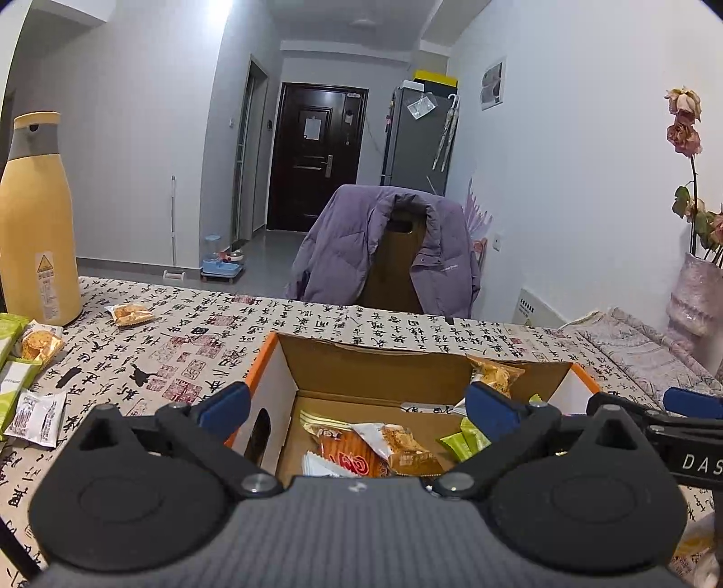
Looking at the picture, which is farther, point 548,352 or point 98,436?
point 548,352

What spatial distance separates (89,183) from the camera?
212.5 cm

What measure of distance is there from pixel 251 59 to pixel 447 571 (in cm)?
370.9

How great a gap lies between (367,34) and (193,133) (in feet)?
8.41

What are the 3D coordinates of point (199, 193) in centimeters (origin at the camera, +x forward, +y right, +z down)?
(231.0, -123.8, -83.5)

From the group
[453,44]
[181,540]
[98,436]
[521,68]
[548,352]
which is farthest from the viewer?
[453,44]

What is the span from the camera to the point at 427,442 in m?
0.29

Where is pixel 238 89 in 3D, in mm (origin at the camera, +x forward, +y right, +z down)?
(2556, -1123, -1977)

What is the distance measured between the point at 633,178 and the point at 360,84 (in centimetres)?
409.8

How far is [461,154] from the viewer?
246.8 cm

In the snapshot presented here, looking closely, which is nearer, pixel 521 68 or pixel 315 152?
pixel 521 68

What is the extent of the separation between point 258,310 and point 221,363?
158 mm

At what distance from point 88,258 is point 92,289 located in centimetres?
279.1

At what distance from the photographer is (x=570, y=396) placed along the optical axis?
30.8 cm

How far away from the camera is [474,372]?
316mm

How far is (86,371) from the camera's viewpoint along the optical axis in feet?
0.95

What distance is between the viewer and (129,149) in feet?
6.82

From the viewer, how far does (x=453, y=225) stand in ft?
3.52

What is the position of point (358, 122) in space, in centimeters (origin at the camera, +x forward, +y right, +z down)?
(411.3, -1.0, -242.3)

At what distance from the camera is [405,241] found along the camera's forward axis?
3.562 feet

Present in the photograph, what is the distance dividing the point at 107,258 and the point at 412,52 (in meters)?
4.14

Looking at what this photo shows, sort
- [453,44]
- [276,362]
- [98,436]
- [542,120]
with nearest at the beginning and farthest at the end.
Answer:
[98,436] → [276,362] → [542,120] → [453,44]

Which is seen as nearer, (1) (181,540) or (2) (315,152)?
(1) (181,540)
